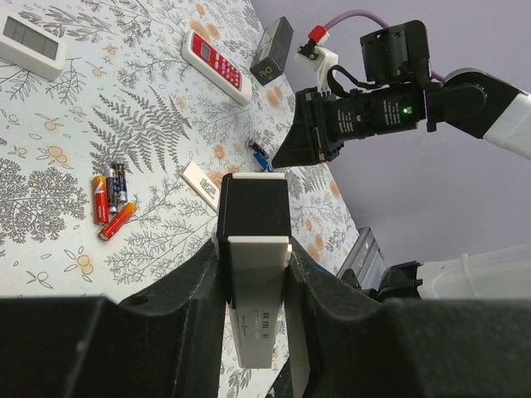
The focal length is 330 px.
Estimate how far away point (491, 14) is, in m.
0.56
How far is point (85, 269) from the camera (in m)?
0.26
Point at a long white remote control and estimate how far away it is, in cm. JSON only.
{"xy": [200, 53], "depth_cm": 46.0}
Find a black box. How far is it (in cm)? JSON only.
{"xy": [270, 60], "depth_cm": 56.8}
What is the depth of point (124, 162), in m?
0.32
